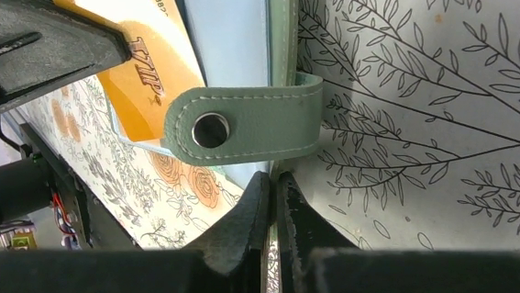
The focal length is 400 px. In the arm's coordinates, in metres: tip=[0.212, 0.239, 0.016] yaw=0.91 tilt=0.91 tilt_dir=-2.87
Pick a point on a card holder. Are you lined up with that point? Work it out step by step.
Card holder: pixel (244, 121)
Spot straight below the gripper: (297, 169)
Error right in the picture ≈ 0.022 m (measured in the arm's xy plane; from this camera angle, the point appears left of the landing spot)
Error up in the picture ≈ 0.037 m
Picture right, in the arm's axes = (cos(yaw), sin(yaw)) = (cos(0.91), sin(0.91)) = (0.614, 0.790)
Picture up, in the arm's axes = (-sin(yaw), cos(yaw)) = (-0.790, 0.614)
Move = error right × picture right + error up × picture up = 0.022 × (0.614, 0.790) + 0.037 × (-0.790, 0.614) = (-0.016, 0.040) m
Goal = tip + move = (0.212, 0.239) + (-0.016, 0.040) = (0.196, 0.279) m
Distance to move = √((-0.016)² + 0.040²) = 0.043 m
Lined up (within 0.02 m)? 0.043 ≥ 0.02, so no
